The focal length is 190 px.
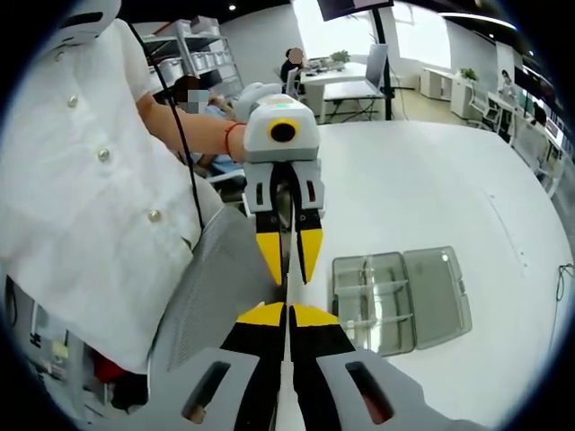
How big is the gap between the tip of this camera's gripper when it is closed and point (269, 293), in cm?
20.5

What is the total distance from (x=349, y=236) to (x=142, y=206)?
13.34 inches

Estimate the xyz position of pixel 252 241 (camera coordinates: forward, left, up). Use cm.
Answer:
(30.5, 5.9, -3.7)

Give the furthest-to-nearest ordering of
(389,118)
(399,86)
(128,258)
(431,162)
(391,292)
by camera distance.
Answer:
1. (399,86)
2. (389,118)
3. (431,162)
4. (391,292)
5. (128,258)

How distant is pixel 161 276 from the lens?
15.9cm

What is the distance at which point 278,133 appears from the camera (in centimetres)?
15.7

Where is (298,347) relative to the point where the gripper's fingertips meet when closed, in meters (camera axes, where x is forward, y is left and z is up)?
(-0.060, 0.000, 0.010)

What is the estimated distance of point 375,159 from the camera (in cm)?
49.2

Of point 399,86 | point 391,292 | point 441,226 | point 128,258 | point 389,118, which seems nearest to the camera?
point 128,258

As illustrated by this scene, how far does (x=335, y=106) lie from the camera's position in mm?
2439

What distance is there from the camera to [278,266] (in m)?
0.159

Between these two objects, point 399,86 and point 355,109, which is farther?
point 399,86

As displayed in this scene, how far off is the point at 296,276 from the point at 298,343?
0.267 m

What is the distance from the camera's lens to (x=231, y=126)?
0.239m

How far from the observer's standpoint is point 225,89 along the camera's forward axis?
2.409 meters

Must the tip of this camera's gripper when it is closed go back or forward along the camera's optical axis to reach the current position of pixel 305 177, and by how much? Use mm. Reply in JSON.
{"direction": "forward", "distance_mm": 66}

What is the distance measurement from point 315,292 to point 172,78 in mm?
1938

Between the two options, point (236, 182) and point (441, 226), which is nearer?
point (441, 226)

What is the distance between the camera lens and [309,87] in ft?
7.360

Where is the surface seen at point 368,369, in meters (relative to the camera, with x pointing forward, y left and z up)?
(0.045, -0.027, -0.050)

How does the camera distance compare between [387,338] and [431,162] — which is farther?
[431,162]

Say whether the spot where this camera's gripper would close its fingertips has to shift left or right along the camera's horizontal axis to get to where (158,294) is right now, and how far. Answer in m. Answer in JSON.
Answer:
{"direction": "left", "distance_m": 0.141}

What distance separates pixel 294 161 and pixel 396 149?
1.582ft

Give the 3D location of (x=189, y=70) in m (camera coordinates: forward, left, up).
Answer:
(1.295, 1.018, 1.532)

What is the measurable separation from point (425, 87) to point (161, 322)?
5178 millimetres

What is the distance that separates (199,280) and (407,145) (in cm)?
67.1

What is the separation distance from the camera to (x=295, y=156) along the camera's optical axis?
0.189 metres
